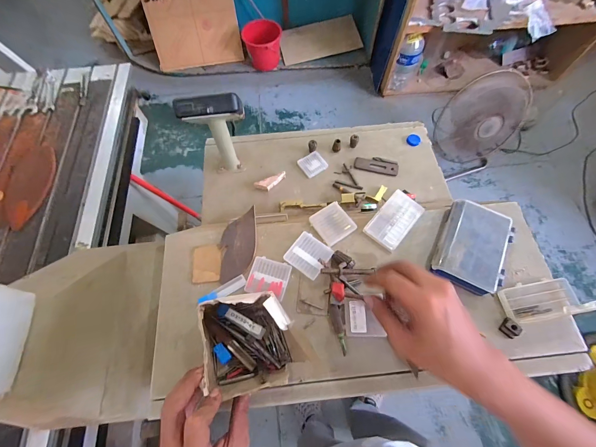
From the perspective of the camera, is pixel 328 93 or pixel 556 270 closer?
pixel 556 270

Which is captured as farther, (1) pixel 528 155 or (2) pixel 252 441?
(1) pixel 528 155

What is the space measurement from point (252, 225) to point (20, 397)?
0.419 m

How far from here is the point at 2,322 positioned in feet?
1.189

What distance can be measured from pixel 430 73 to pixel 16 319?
2595mm

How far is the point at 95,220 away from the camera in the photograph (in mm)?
829

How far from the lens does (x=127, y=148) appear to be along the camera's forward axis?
1.039m

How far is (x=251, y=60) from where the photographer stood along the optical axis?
2.032 m

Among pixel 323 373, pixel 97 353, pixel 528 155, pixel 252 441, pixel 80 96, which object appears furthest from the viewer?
pixel 528 155

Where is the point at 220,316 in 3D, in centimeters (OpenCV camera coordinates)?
(-9.8, 11.7, 34.3)

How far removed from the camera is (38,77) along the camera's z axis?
3.554ft

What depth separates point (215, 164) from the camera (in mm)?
631

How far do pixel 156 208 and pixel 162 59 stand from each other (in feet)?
4.880

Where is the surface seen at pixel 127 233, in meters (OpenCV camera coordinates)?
(-0.673, 0.038, 1.076)

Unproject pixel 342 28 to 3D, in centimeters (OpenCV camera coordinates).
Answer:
(33.4, -145.8, 204.5)

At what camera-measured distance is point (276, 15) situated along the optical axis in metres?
2.211

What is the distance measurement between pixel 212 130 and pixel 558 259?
188.9 cm

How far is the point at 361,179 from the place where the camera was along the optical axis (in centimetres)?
61.6

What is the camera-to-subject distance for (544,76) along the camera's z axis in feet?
6.333

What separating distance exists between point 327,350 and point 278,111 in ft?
6.147

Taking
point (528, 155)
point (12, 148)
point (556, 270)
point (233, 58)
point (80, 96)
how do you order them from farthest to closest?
point (233, 58)
point (528, 155)
point (556, 270)
point (80, 96)
point (12, 148)

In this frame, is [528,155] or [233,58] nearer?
[528,155]

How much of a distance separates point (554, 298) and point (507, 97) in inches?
55.77
